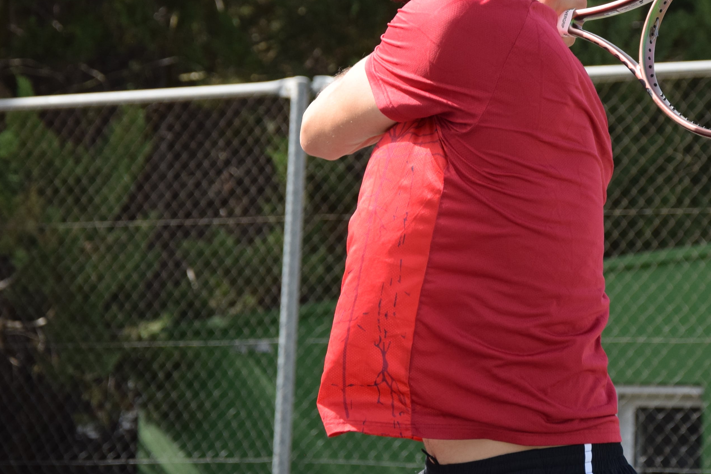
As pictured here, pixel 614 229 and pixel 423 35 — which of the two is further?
pixel 614 229

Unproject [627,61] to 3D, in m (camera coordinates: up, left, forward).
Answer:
(0.39, -0.61, 6.15)

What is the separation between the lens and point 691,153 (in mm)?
16015

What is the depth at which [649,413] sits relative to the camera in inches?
550

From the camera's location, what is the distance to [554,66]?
4.54 meters

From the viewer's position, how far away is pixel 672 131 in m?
15.7

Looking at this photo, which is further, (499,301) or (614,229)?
(614,229)

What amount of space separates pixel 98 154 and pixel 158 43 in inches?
58.4

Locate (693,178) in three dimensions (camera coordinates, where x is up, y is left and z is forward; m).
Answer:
(0.34, -2.01, 16.24)

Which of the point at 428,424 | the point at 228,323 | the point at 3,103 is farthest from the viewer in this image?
the point at 228,323

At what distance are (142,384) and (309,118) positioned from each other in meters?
9.32

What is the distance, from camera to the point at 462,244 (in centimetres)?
441

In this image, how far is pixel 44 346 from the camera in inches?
537

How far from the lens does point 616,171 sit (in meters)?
15.1

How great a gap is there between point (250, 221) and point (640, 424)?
2324 millimetres

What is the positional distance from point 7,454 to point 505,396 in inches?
410

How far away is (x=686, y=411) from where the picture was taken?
1381cm

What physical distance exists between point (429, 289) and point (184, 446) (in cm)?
1007

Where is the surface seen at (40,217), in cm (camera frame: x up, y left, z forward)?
(9, 147, 1291)

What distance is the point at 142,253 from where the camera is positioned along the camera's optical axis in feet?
43.7

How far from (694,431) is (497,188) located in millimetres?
9505

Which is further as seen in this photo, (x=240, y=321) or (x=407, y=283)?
(x=240, y=321)

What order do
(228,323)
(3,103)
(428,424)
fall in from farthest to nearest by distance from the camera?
(228,323), (3,103), (428,424)
